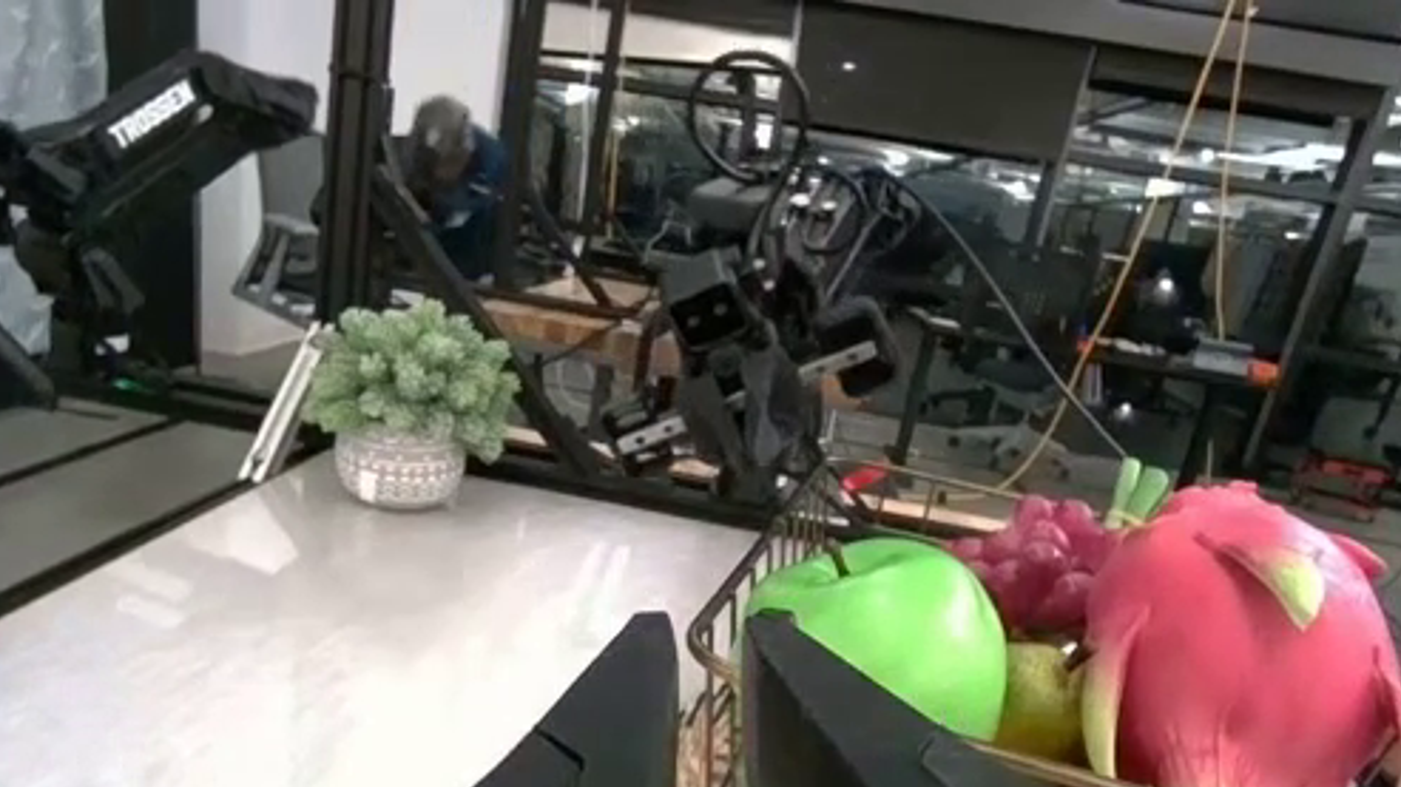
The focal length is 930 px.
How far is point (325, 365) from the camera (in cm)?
64.1
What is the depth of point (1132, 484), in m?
0.438
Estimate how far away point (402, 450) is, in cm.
63.7
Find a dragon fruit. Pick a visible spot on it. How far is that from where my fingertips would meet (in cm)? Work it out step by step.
Where the fingertips would meet: pixel (726, 662), depth ≈ 10.9 cm
Dragon fruit: pixel (1248, 706), depth ≈ 26.8 cm
Forward = object depth - fingertip depth = 26.8 - 10.9 = 15.9 cm
Right of the fingertips ≈ 16.8 cm
Down from the fingertips ≈ 4.0 cm
Straight-line distance = sqrt(forward^2 + right^2 + down^2) = sqrt(15.9^2 + 16.8^2 + 4.0^2) = 23.5 cm
